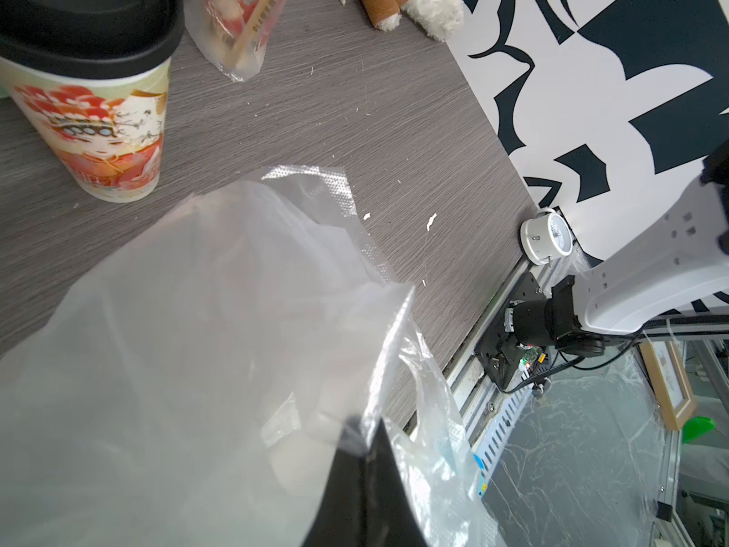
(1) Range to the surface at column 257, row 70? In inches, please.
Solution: ~12.8 inches.
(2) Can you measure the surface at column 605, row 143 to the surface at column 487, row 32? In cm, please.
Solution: ~29.2 centimetres.
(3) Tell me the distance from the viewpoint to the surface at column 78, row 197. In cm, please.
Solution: ~23.1 centimetres.
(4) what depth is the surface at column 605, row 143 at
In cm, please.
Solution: ~55.8 centimetres.
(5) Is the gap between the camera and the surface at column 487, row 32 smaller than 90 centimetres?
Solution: Yes.
